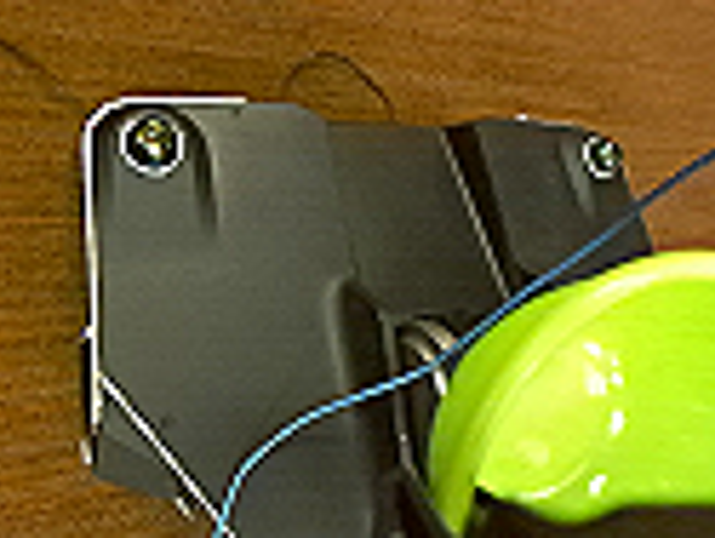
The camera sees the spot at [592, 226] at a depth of 65.4 cm.
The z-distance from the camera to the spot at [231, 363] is 42.2 cm.
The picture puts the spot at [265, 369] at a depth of 42.9 cm.
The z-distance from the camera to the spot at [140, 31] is 67.8 cm.
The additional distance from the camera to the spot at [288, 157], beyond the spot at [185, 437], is 11.8 cm.
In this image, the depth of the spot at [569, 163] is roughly 67.3 cm.
